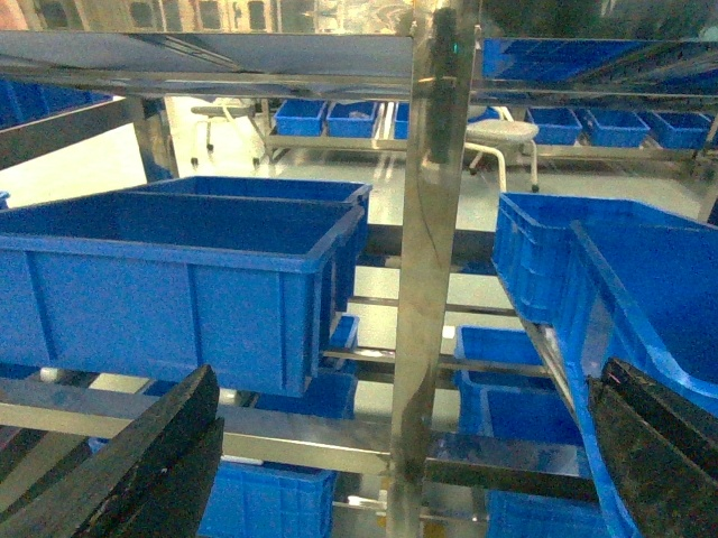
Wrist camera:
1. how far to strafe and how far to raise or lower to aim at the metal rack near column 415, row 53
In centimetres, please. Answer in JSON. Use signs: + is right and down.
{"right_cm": 2, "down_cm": -5}
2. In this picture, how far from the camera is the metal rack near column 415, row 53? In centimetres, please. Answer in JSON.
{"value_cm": 28}
